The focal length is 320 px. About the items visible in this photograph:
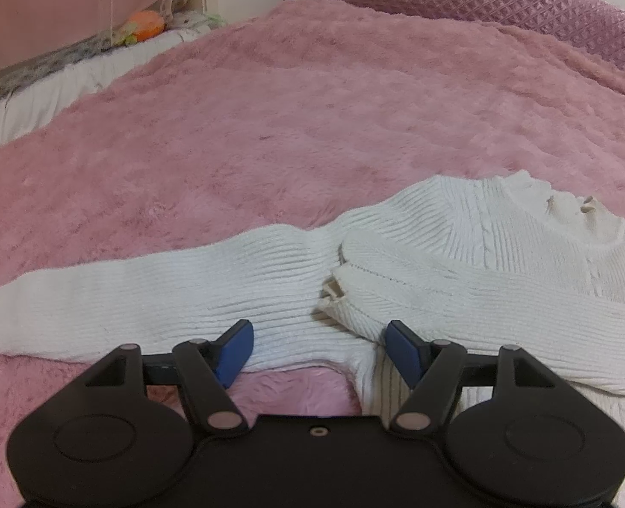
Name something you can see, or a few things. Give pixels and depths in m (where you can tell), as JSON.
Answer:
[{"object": "quilted purple headboard", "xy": [531, 16]}, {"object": "small white ribbed sweater", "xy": [467, 243], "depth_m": 0.205}, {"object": "orange toy", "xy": [146, 21], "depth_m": 0.814}, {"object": "fluffy pink blanket", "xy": [317, 106], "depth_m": 0.436}, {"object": "white sheet", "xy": [61, 85]}]

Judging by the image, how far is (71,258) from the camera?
0.683 feet

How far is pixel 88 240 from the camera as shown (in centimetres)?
22.5

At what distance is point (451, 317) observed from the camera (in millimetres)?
160

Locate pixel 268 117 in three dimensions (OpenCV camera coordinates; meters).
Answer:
(-0.062, -0.188, 0.406)

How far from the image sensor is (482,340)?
14.6 cm

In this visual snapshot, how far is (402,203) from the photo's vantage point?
0.240m

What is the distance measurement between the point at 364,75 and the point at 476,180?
18.39 inches

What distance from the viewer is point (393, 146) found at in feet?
1.084

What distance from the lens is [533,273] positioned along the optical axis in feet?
0.603

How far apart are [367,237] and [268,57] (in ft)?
2.496

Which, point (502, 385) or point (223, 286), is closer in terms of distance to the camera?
point (502, 385)

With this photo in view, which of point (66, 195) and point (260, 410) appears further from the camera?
point (66, 195)

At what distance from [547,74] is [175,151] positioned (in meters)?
0.936

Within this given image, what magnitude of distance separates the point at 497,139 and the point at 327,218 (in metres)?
0.311

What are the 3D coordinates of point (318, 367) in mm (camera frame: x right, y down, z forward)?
(3, 56, 151)

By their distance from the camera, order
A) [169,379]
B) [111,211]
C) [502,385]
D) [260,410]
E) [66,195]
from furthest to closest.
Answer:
[66,195] > [111,211] > [260,410] > [169,379] > [502,385]

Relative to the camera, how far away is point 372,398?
0.443 ft
